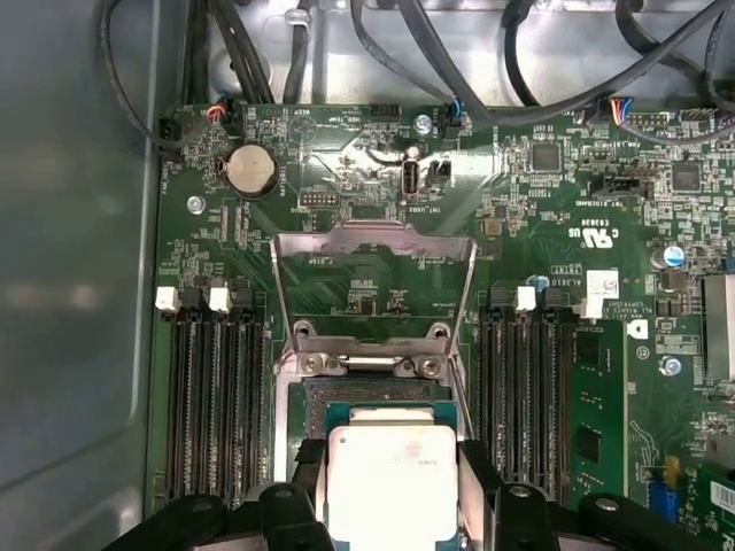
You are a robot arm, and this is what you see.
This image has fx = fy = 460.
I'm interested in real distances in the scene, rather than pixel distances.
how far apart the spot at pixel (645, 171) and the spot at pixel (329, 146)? 0.131 m.
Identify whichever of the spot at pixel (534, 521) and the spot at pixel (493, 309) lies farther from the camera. The spot at pixel (493, 309).
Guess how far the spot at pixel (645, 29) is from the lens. 0.208 m.
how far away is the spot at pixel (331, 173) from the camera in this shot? 0.191 m.
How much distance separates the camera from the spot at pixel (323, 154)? 0.191 m.
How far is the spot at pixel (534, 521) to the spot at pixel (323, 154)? 0.151 m.
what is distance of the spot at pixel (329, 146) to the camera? 0.192 m.
